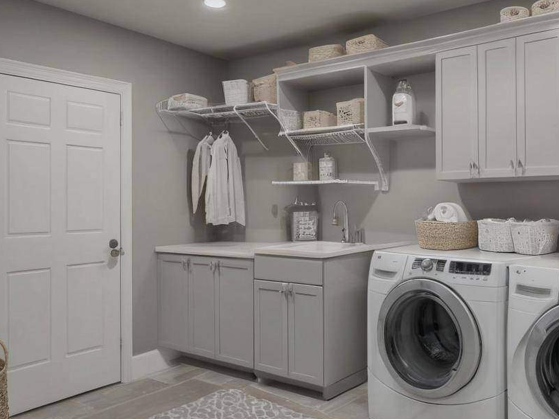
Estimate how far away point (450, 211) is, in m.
2.982
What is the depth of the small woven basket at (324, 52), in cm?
350.0
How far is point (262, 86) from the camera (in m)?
3.840
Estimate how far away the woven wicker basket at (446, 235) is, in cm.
292.6
